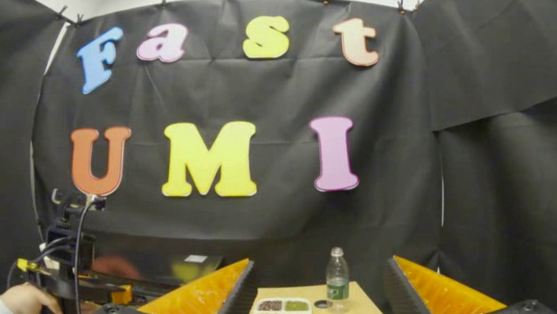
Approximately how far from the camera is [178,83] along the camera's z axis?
977mm

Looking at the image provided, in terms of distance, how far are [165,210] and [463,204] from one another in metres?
1.067

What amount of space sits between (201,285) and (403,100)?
3.518 ft

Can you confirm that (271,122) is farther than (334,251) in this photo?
Yes

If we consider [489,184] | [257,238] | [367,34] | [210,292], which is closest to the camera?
[210,292]

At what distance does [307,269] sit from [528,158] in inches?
32.58

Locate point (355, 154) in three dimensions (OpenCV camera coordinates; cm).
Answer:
(27.9, -1.2, 92.6)

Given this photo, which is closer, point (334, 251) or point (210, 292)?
point (210, 292)

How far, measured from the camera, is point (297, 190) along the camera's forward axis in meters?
0.908

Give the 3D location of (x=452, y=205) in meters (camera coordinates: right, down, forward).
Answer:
(0.637, 0.209, 0.804)

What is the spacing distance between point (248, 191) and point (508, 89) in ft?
3.048

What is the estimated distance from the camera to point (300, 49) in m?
1.031

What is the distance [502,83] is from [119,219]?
1.405 meters

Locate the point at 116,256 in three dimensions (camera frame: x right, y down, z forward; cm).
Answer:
(-45.8, 30.1, 57.9)

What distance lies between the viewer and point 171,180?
899 millimetres

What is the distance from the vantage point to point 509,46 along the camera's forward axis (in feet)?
1.583

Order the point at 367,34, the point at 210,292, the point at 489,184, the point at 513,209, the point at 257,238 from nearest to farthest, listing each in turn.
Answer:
the point at 210,292
the point at 513,209
the point at 489,184
the point at 257,238
the point at 367,34

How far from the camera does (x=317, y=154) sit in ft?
3.053

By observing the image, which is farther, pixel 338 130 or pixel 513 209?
pixel 338 130

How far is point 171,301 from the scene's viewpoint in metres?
0.097

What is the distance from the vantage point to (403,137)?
0.944m

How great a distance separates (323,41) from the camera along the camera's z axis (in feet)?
3.396

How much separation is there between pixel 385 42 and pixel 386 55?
0.312 ft
